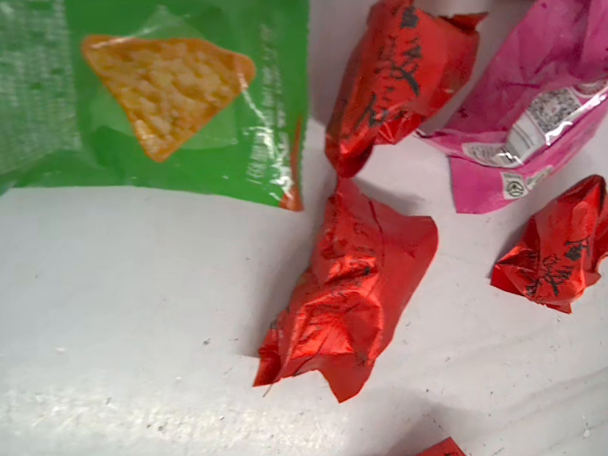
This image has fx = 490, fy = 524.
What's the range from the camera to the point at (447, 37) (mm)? Around 171 mm.
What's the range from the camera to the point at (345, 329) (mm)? Around 204 mm.
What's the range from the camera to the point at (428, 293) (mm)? Around 245 mm.
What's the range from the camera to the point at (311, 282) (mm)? Around 202 mm.
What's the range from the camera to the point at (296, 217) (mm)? Around 210 mm.
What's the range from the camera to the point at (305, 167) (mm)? Around 206 mm.
